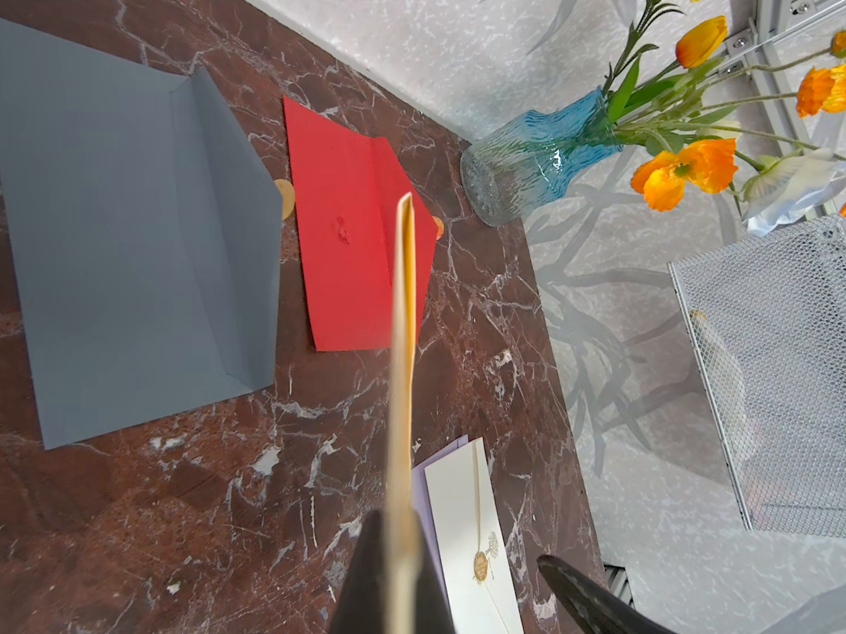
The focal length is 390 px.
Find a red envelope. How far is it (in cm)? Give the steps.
Position in the image: (351, 180)
Endpoints: (356, 133), (381, 348)
Apparent size = √((381 − 356)² + (348 − 133)²) = 216 px
True size ≈ 21.8 cm
Depth = focal length × true size / apparent size = 390 × 21.8 / 216 = 39.4 cm
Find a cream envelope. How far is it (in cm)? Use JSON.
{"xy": [482, 601], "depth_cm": 38.8}
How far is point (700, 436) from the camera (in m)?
0.623
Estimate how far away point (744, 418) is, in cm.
50.8
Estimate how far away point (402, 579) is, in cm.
7.1
